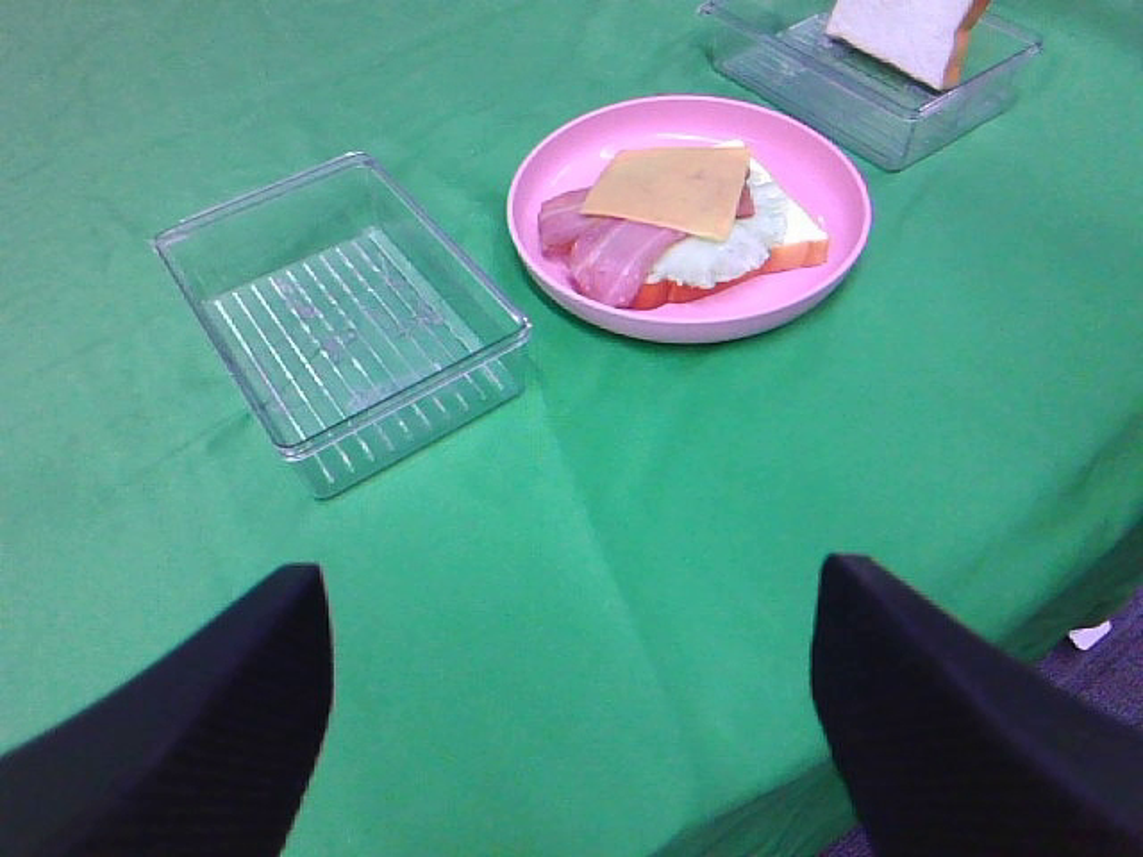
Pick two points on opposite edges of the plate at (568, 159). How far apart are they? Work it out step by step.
Actual span ≈ 20.8 cm
Edge pixels: (508, 218), (870, 218)
Apparent span = 870 − 508 = 362 px
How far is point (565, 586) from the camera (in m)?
0.393
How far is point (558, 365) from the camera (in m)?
0.479
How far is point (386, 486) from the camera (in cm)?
43.2
